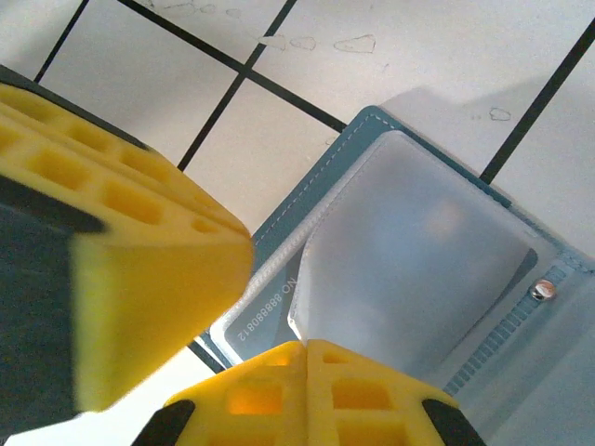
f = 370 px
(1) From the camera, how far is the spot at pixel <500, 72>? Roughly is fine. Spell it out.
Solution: twelve centimetres
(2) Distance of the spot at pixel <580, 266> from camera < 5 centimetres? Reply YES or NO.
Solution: NO
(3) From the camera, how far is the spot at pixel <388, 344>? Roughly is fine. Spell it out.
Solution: eleven centimetres
